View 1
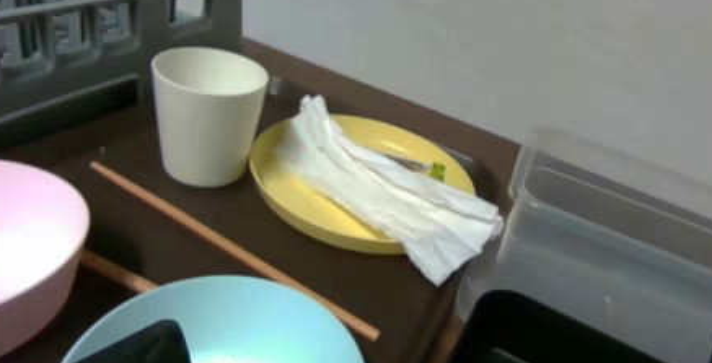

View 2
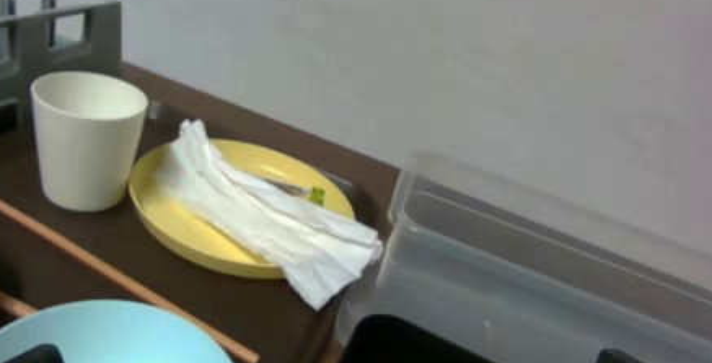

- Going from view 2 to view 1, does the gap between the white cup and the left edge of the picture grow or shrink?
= grow
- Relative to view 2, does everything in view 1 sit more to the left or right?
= right
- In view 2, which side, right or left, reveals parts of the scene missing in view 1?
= right
